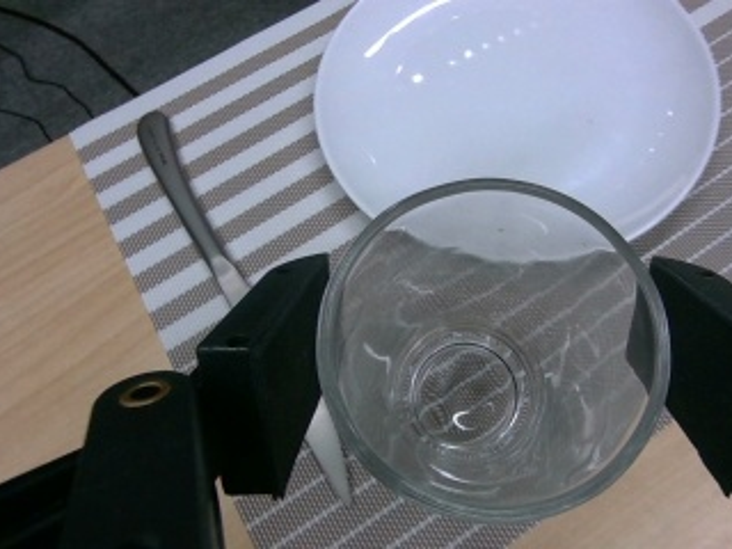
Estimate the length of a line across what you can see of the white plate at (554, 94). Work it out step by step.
True size ≈ 19.5 cm
Edge pixels: (316, 118), (717, 118)
Size in the image = 717 - 316 = 401 px
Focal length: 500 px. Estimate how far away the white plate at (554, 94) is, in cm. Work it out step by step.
Depth = focal length × true size / size in the image = 500 × 19.5 / 401 = 24.3 cm
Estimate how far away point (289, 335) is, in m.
0.08
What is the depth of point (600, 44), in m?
0.27
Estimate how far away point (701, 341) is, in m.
0.08
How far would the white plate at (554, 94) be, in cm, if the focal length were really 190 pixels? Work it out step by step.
Depth = focal length × true size / size in the image = 190 × 19.5 / 401 = 9.2 cm
